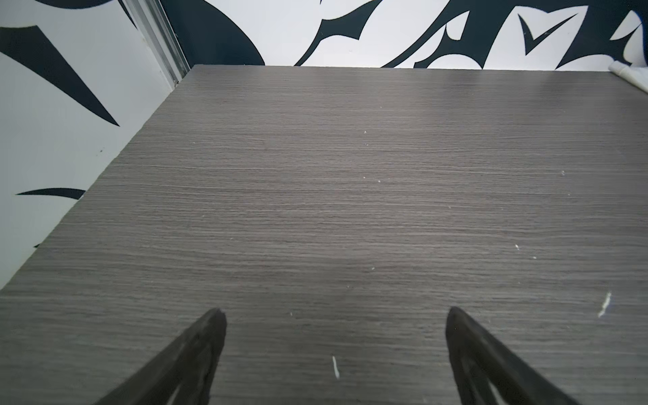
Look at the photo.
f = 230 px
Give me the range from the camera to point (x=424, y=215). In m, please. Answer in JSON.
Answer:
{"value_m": 0.199}
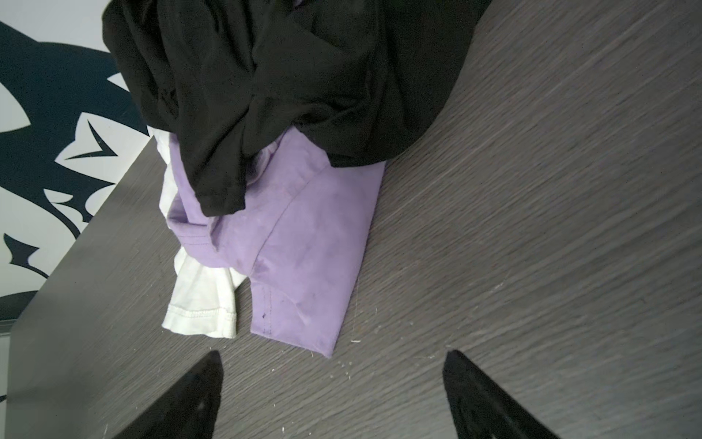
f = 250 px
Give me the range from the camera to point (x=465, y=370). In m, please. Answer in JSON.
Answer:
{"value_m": 0.079}
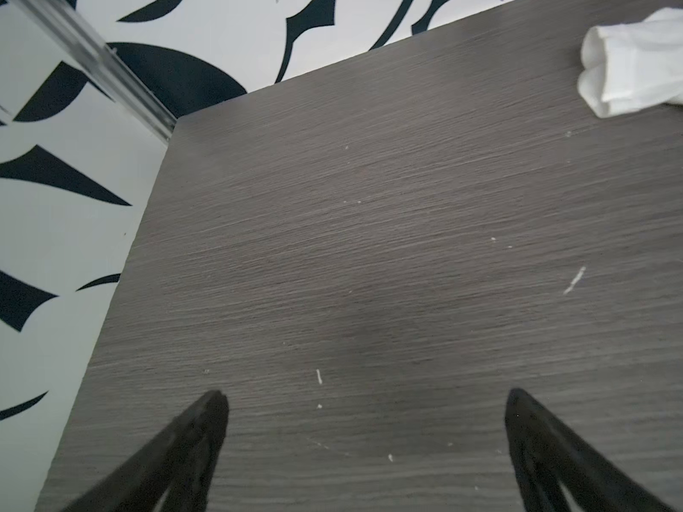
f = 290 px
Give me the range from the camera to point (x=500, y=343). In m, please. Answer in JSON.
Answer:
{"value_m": 0.179}
